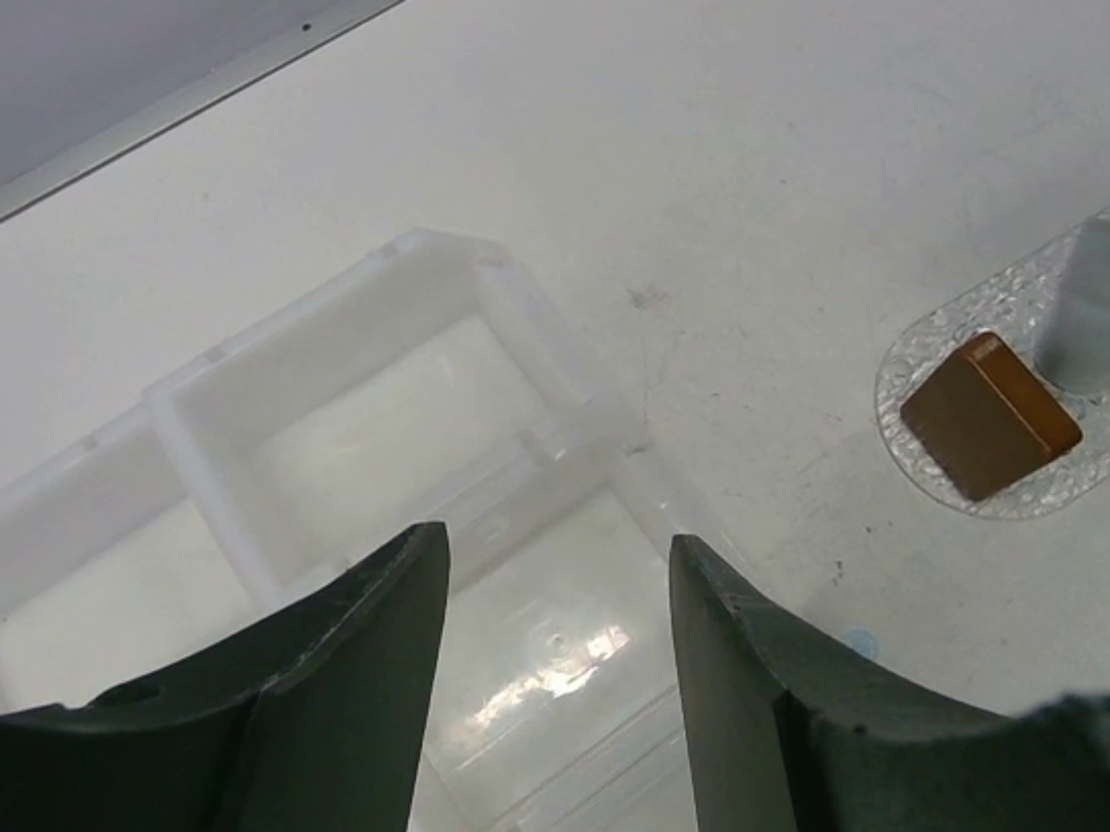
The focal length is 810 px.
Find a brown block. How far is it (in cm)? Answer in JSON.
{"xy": [982, 414], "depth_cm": 34.1}
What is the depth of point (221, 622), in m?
0.39
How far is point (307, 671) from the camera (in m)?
0.08
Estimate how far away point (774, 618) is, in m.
0.10
